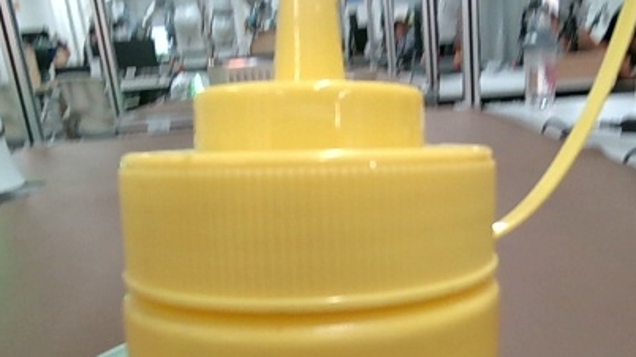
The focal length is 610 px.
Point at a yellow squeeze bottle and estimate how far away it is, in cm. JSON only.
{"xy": [314, 293], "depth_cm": 7.9}
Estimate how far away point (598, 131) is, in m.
1.142
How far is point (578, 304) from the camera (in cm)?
43.8
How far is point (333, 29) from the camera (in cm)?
9.8
